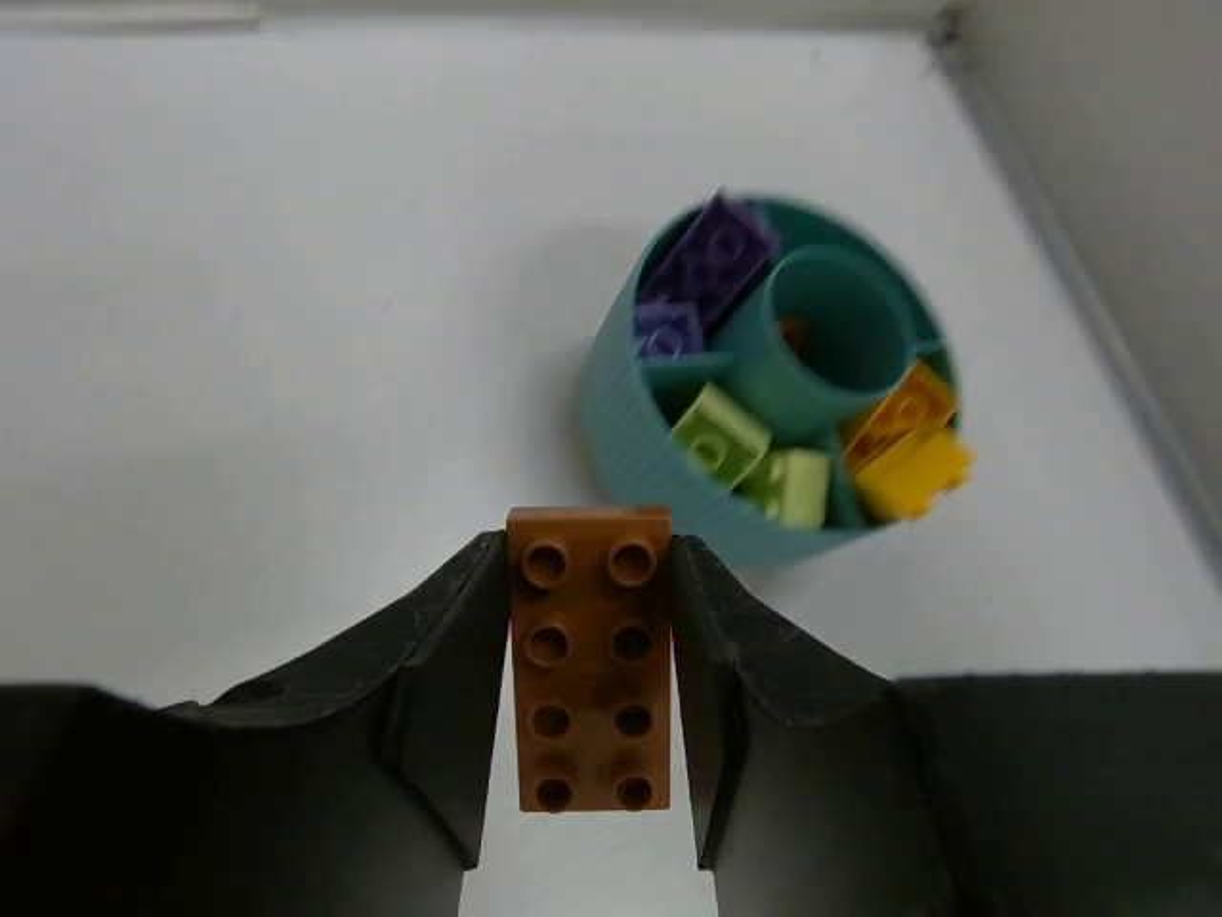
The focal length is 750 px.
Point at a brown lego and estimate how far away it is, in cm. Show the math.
Pixel: (592, 568)
Edge pixels: (587, 509), (592, 809)
Size in pixels = sqrt((592 - 587)**2 + (809 - 509)**2) = 300 px
Real size ~ 6.1 cm
Depth = focal length * real size / size in pixels = 750 * 6.1 / 300 = 15.2 cm
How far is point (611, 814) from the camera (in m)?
0.305
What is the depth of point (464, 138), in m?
0.392
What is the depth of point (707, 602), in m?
0.104
